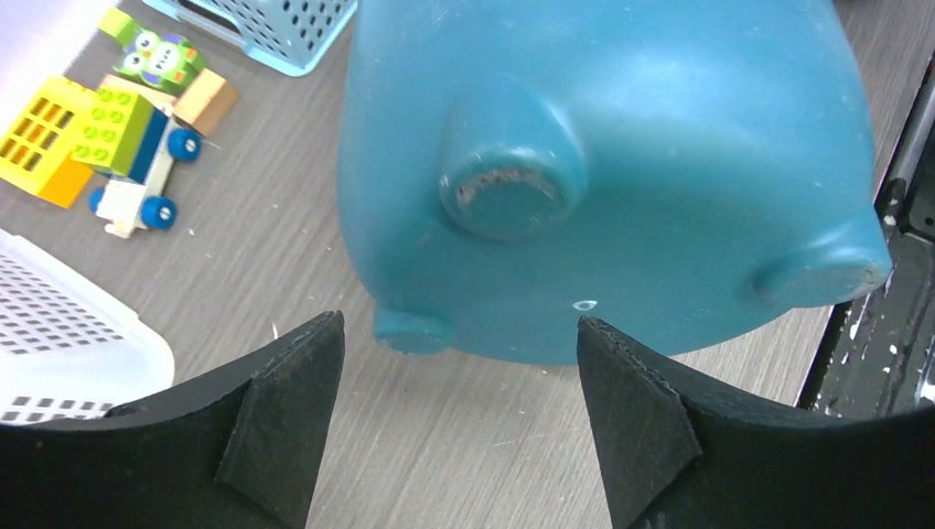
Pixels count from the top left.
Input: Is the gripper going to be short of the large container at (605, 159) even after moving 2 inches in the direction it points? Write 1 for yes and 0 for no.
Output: 0
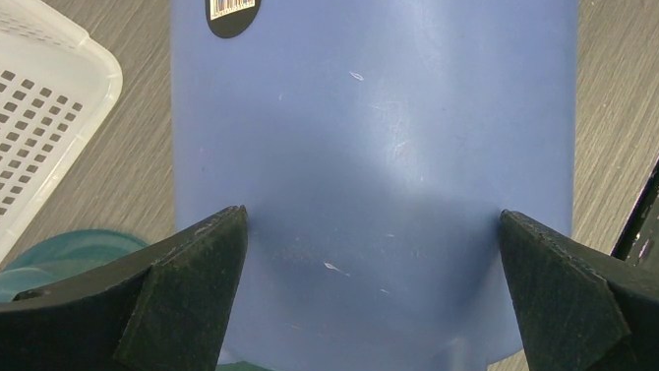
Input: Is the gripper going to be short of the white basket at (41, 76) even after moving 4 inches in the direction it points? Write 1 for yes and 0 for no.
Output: 1
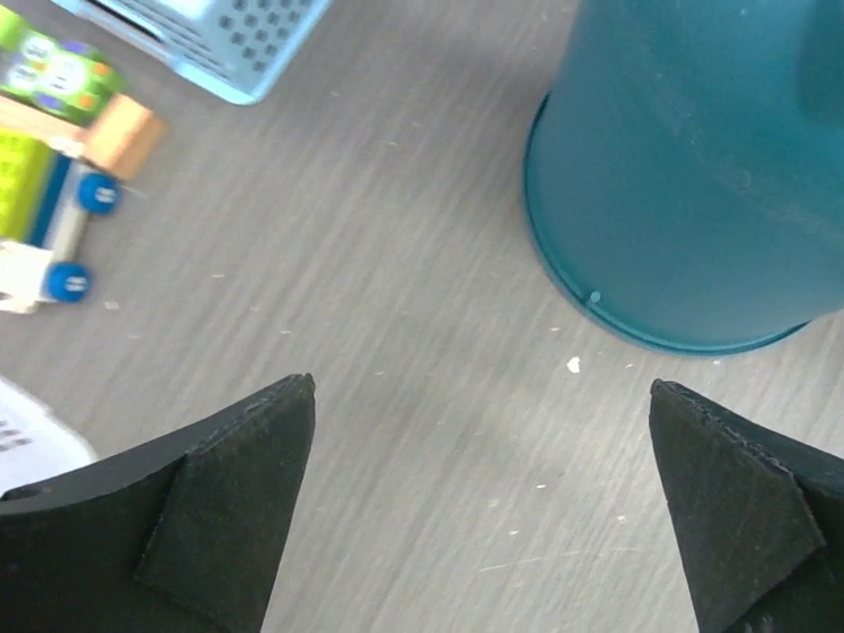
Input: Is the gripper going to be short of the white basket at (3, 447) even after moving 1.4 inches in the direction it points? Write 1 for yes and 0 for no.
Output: 1
